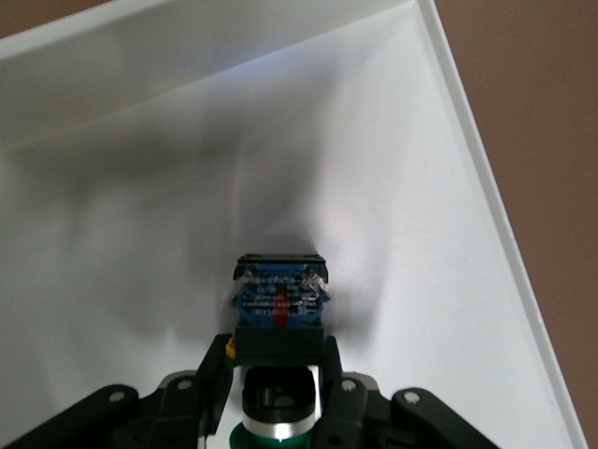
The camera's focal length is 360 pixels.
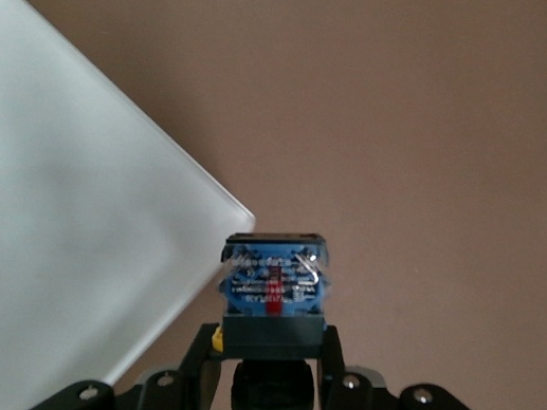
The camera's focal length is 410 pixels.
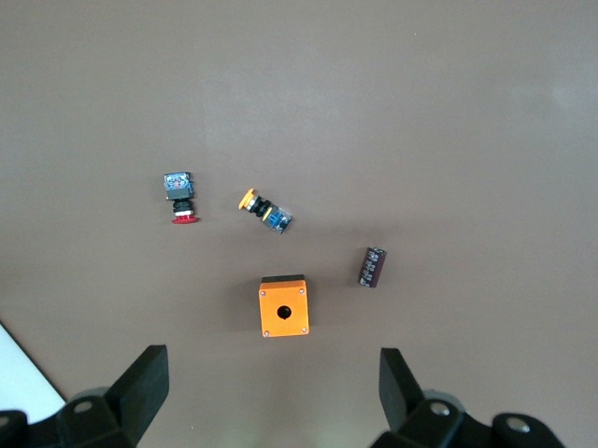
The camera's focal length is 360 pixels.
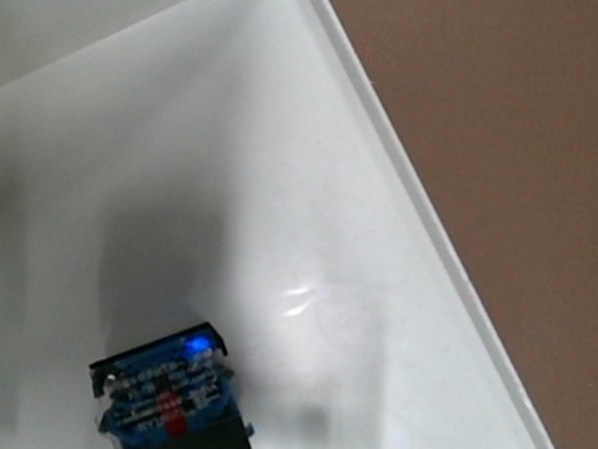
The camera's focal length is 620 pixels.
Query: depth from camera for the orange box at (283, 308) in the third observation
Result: 56.3 centimeters
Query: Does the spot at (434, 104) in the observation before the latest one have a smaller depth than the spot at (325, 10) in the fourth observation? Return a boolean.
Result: False
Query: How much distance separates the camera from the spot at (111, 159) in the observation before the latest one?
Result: 56.2 centimeters
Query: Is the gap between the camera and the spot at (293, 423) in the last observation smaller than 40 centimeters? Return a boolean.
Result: True
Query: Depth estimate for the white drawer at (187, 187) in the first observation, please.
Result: 17.2 centimeters
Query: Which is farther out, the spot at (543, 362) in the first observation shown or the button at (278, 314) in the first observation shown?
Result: The spot at (543, 362) in the first observation shown
